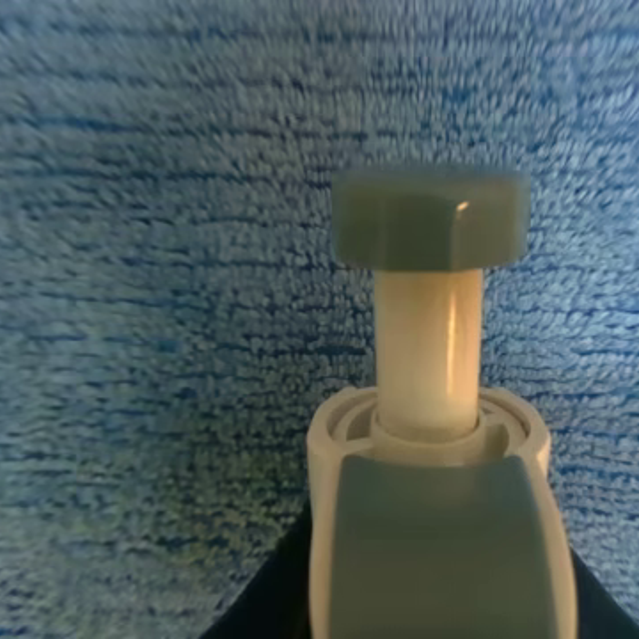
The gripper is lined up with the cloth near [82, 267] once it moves 5.8 cm to the left and 3.9 cm up.
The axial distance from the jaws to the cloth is 1.9 cm.
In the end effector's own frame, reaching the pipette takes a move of 0.4 cm to the right, 4.1 cm up and 0.6 cm back.
